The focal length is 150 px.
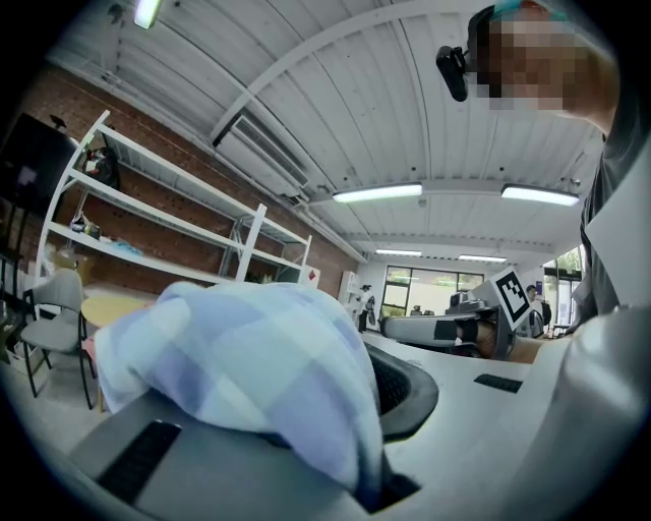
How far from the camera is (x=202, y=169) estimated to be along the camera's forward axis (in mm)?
1547

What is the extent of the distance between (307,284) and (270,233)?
43.30 inches

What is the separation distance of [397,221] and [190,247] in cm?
372.8

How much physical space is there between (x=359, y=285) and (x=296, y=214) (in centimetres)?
389.1

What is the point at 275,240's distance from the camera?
8.939 feet

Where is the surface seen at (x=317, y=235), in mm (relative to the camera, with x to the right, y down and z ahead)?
(-309, -640, 3895)

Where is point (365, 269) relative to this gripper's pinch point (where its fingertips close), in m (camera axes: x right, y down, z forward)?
(1.448, 0.301, 6.051)

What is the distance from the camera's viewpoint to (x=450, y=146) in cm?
120.5

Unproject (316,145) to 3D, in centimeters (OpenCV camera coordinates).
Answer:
(-17.0, -150.4, 172.2)

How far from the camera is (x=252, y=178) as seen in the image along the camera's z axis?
6.915 ft

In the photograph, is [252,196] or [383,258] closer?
[252,196]

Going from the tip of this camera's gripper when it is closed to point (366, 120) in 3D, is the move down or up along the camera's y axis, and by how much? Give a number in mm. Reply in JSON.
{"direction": "up", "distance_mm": 1524}

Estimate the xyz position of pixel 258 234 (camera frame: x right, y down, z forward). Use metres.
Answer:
(-1.194, -0.437, 2.431)

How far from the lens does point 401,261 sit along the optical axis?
18.421 feet

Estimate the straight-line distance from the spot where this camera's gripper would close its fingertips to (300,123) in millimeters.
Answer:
2141

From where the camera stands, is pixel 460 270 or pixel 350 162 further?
pixel 460 270

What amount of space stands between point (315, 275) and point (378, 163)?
2132 millimetres

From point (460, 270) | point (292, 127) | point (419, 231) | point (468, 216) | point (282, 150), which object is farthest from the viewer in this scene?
point (460, 270)

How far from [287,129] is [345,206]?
6.018ft

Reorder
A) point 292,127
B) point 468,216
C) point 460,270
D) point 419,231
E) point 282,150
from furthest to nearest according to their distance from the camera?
1. point 460,270
2. point 419,231
3. point 468,216
4. point 282,150
5. point 292,127

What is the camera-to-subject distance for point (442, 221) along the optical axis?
2.665 metres

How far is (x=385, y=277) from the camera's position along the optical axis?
18.925ft

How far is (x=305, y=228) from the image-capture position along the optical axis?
3.471 meters

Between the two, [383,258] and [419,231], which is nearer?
[419,231]

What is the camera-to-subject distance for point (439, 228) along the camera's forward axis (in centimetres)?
296.5

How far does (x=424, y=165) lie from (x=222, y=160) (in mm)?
2707

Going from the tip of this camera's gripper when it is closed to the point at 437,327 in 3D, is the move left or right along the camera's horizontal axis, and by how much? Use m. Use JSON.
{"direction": "right", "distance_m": 0.098}
